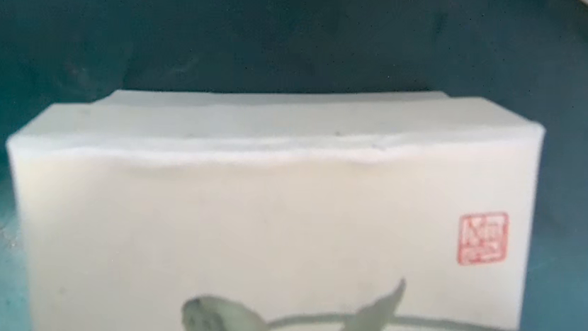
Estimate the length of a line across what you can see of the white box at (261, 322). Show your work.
True size ≈ 8.4 cm
Opposite edges: (32, 322), (519, 322)
Apparent size = 519 − 32 = 487 px
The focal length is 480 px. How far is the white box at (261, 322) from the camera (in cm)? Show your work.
Depth = focal length × true size / apparent size = 480 × 8.4 / 487 = 8.3 cm
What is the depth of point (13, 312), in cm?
14.1
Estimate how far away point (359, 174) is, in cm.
7.7
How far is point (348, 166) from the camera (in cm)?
7.7
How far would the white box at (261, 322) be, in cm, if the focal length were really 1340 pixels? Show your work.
Depth = focal length × true size / apparent size = 1340 × 8.4 / 487 = 23.1 cm
